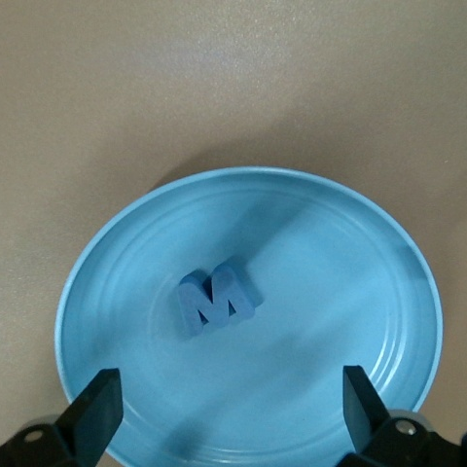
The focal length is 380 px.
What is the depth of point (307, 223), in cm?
19.4
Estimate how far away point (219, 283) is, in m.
0.194
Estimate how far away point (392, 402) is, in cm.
21.7
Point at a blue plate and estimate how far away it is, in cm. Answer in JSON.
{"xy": [246, 393], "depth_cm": 22.4}
